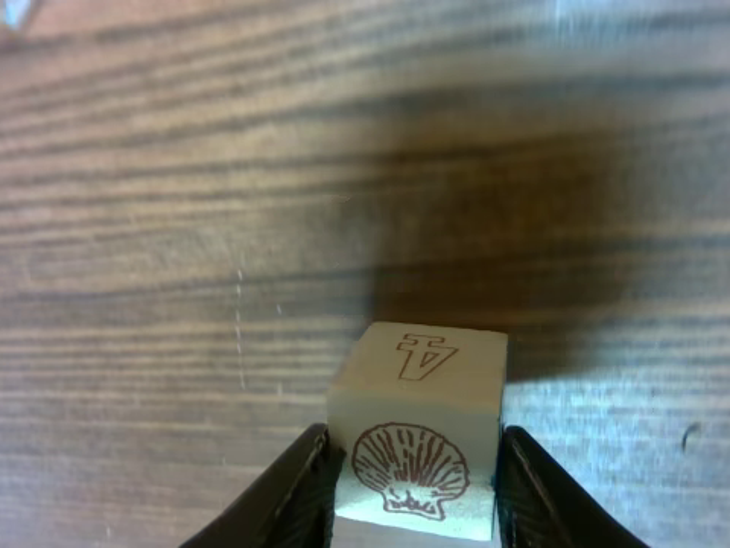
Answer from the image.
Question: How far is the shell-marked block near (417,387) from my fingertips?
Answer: 1.7 cm

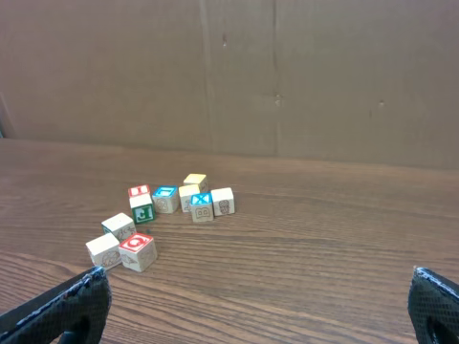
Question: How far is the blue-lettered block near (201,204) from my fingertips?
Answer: 35.3 cm

